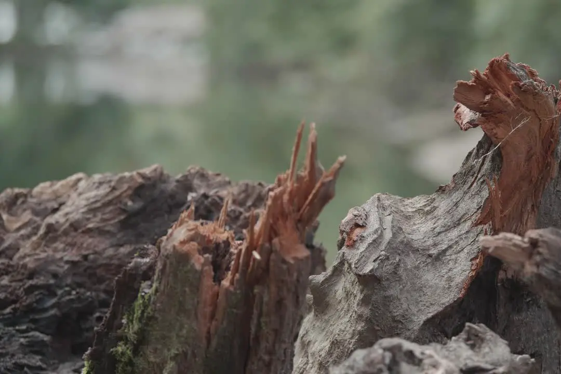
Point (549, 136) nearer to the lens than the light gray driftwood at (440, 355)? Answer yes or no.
no
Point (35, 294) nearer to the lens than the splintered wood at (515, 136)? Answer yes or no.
no
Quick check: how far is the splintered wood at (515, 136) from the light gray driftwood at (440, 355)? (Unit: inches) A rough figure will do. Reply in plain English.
The vector from the splintered wood at (515, 136) to the light gray driftwood at (440, 355) has a length of 10 in.
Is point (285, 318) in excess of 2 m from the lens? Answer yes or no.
no
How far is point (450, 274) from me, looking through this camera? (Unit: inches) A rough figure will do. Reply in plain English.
The z-distance from the camera to point (450, 274) is 38 in.
